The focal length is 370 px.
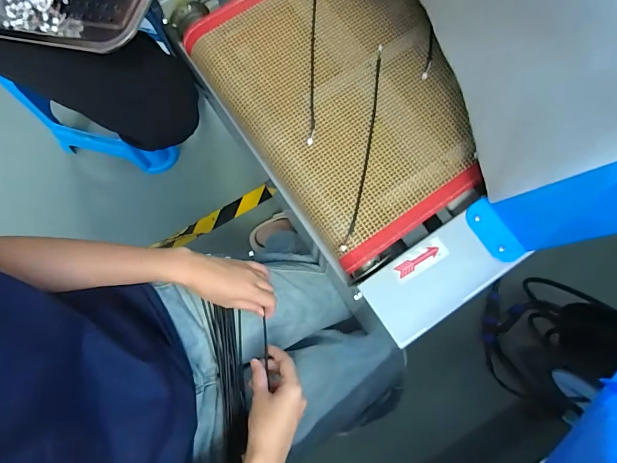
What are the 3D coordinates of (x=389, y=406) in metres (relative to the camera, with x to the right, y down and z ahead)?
(0.135, 0.293, 0.620)

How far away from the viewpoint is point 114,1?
480mm

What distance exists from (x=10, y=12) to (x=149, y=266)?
1.476 feet

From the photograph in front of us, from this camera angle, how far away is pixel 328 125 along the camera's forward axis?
0.475 metres

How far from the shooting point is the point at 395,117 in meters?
0.482

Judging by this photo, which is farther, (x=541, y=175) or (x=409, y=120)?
(x=409, y=120)

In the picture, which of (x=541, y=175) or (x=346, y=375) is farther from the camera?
(x=346, y=375)

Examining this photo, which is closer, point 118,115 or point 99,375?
point 99,375

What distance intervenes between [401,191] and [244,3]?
33.2 cm

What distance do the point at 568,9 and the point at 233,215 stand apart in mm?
884

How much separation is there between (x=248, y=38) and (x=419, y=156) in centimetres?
27.9

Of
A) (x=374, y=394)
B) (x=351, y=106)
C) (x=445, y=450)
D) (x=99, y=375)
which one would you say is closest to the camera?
(x=99, y=375)

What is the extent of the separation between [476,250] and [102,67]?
0.628 meters

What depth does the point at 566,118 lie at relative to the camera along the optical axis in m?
0.321

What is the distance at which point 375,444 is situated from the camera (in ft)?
3.324

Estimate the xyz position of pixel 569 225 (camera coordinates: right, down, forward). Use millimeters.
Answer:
(256, -6, 368)

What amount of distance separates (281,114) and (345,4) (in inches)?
7.14

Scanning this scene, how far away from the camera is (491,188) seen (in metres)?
0.435

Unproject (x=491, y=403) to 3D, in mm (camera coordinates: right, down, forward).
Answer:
(463, 436, 951)

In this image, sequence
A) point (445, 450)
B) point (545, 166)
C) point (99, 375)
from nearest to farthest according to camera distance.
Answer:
point (99, 375) < point (545, 166) < point (445, 450)

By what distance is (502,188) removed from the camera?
0.413 meters

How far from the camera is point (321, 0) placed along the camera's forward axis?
508mm

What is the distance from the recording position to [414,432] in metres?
0.996
